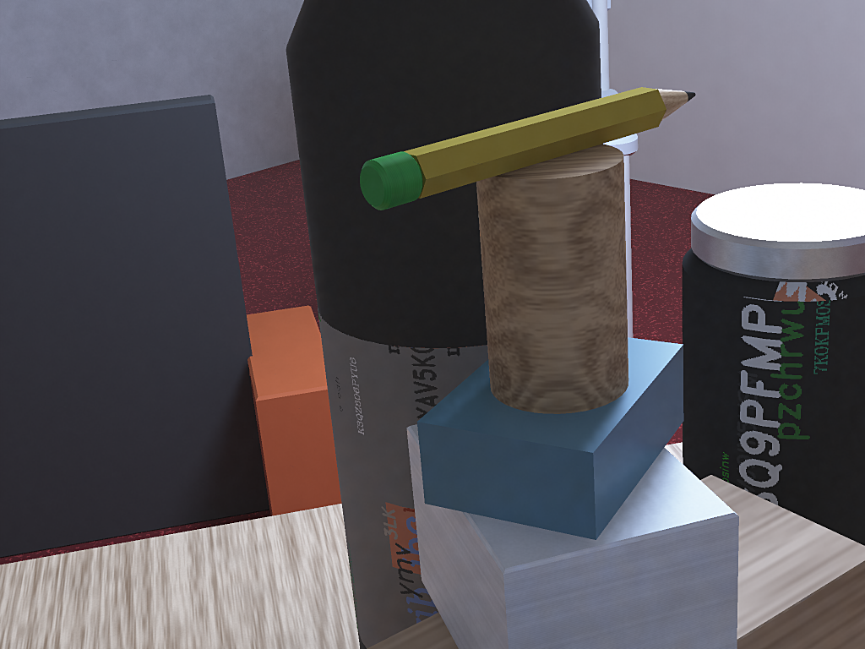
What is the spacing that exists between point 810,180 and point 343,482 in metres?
2.757

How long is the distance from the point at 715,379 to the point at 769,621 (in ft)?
0.513

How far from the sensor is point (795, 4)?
282.7 cm

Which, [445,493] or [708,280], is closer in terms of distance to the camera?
[445,493]

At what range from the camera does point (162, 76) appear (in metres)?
3.488

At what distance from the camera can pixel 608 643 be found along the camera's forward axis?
0.875ft

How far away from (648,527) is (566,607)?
0.080 feet

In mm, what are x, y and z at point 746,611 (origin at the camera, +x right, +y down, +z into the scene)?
(80, 73, 312)

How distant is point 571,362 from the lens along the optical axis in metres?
0.265

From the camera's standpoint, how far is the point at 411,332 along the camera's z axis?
0.332 m

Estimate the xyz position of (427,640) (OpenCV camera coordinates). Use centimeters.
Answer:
(-0.1, 8.1, 31.1)

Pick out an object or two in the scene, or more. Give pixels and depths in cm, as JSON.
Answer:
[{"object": "jar", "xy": [779, 348], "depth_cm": 43.1}, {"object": "pencil", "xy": [514, 145], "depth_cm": 25.1}]

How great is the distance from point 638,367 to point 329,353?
107mm

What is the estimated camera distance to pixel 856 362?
432 mm

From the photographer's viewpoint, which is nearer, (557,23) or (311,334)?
(557,23)

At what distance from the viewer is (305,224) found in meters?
3.214

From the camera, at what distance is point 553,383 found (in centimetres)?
26.7

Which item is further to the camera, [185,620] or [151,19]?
[151,19]
